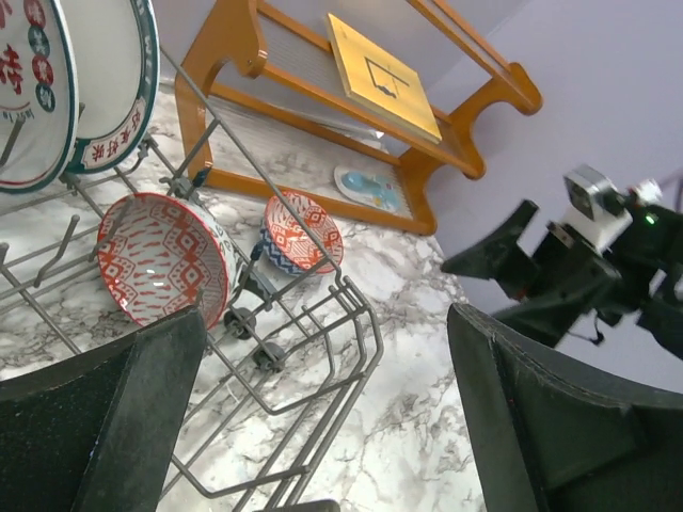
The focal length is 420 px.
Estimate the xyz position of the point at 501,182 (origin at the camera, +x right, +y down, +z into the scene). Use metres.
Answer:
(0.309, -0.156, 0.827)

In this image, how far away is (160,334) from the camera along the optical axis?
0.114m

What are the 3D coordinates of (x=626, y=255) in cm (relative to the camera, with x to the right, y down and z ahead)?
(29.2, -0.6, 43.0)

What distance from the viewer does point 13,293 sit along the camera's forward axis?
0.305 metres

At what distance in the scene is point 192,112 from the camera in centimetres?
52.0

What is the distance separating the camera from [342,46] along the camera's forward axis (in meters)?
0.577

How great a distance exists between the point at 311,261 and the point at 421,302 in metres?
0.253

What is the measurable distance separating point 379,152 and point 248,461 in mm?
632

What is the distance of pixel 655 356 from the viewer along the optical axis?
0.681 meters

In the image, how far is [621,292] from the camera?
436 mm

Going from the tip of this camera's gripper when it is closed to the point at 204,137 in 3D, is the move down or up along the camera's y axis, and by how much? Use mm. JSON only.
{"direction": "up", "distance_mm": 124}

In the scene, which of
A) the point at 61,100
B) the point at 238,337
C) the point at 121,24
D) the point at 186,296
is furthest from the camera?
the point at 238,337

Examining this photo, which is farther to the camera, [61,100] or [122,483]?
[61,100]

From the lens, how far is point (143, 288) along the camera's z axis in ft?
1.178

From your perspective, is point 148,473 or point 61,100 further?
point 61,100

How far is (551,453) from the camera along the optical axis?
0.252 feet

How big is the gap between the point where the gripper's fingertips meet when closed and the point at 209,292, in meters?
0.241

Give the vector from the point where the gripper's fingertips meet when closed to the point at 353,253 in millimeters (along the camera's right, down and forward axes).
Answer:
(20, -32, 510)

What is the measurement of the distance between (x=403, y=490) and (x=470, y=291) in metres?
0.466

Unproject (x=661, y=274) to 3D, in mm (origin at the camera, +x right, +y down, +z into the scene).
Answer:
(333, 14, 437)

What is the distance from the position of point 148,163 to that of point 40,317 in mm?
217

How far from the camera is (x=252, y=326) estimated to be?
16.72 inches

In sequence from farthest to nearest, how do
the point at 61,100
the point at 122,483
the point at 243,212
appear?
the point at 243,212, the point at 61,100, the point at 122,483

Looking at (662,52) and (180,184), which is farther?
(662,52)

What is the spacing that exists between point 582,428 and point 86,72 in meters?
0.361

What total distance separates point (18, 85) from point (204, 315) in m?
0.201

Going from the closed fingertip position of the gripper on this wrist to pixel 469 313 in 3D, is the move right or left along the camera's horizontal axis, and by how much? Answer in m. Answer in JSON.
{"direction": "right", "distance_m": 0.046}
